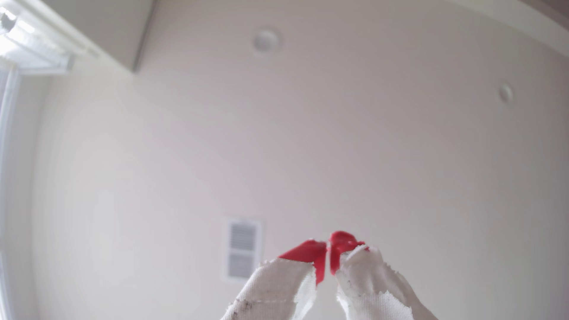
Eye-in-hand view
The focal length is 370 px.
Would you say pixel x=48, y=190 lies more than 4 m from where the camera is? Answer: no
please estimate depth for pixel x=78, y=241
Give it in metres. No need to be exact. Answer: 2.1
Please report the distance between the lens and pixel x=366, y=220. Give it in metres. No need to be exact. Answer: 2.2
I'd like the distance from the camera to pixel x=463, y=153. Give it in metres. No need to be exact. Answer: 2.2
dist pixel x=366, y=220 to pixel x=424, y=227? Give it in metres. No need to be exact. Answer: 0.4
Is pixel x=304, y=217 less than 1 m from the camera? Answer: no
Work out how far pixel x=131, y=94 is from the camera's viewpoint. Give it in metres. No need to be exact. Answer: 2.2
